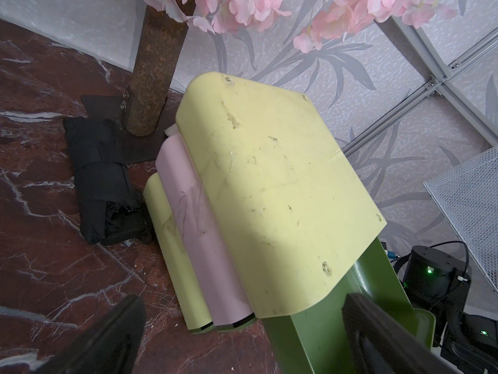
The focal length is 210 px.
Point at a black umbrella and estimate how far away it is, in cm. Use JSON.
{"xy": [104, 188], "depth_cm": 26.3}
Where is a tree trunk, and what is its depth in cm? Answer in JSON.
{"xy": [153, 71], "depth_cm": 29.3}
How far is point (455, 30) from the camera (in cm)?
56.0
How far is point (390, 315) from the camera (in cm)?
26.6
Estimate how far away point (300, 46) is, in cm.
23.1
